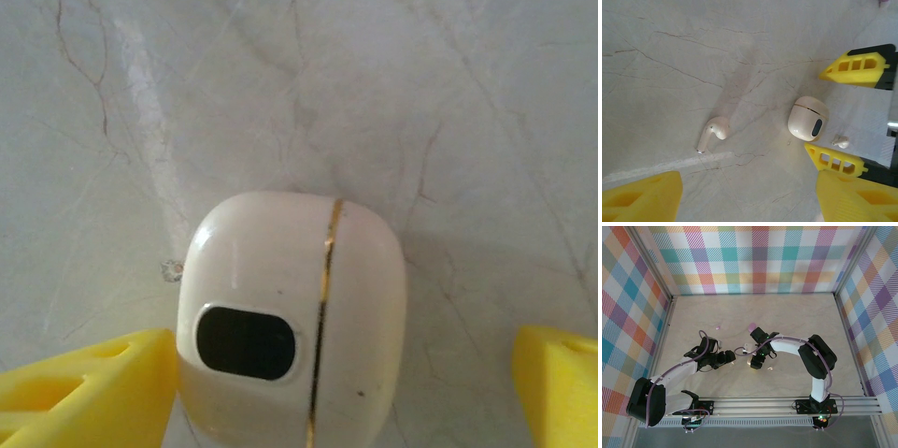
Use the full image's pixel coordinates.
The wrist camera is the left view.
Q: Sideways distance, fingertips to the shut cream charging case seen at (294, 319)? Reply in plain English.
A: About 9 millimetres left, I think.
